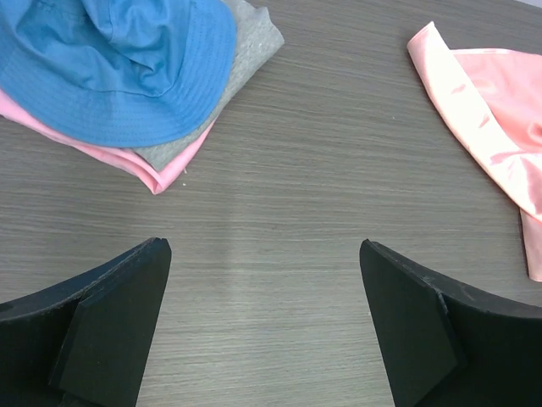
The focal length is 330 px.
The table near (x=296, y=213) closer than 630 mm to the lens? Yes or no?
yes

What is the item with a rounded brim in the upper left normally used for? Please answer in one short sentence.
It is a hat, normally worn on the head to provide shade from the sun.

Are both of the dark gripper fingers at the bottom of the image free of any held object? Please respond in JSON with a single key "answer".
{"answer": "yes"}

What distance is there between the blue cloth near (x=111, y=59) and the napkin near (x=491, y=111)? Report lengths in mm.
530

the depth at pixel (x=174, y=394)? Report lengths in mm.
326

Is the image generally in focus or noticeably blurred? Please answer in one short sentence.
The image is generally in focus.

